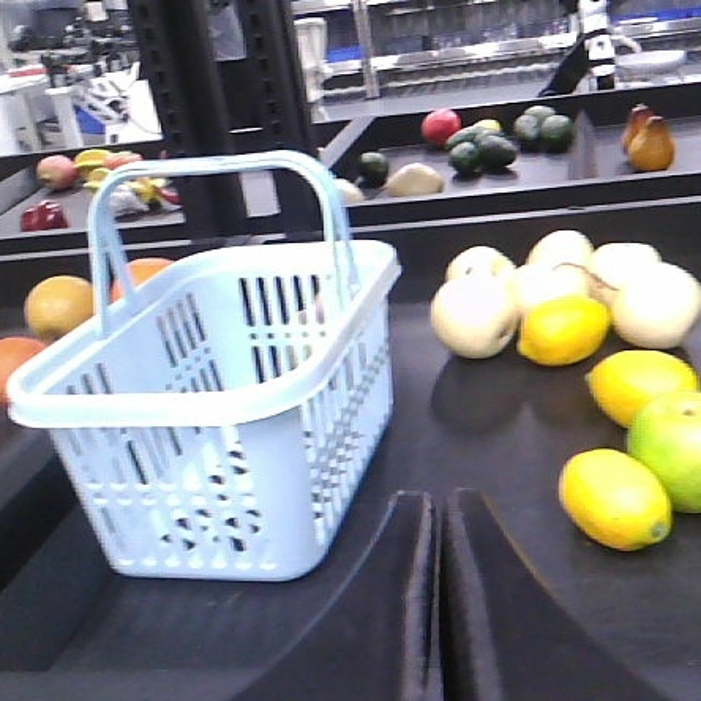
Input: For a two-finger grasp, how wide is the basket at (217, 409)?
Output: 9.0 in
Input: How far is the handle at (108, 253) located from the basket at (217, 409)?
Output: 8.2 in
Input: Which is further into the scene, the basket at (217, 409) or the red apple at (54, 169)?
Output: the red apple
